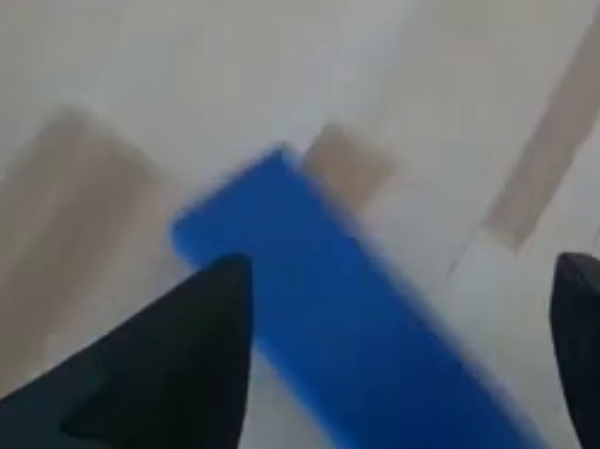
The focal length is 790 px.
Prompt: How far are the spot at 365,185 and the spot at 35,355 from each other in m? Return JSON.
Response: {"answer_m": 0.060}

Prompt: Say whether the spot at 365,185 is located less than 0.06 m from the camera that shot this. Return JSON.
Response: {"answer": false}

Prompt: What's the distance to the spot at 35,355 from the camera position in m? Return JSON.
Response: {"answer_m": 0.127}

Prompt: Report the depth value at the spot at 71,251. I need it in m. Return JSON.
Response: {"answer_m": 0.131}

